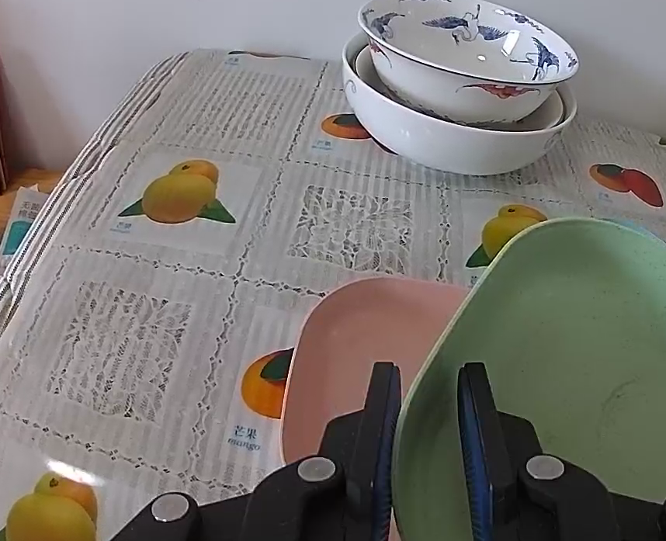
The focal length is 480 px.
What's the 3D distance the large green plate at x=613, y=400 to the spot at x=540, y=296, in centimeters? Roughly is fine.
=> 4
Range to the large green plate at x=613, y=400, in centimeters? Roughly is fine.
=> 13
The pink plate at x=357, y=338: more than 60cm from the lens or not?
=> no
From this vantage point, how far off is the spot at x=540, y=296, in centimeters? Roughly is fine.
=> 14
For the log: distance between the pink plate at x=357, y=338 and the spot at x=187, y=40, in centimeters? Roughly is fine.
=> 41
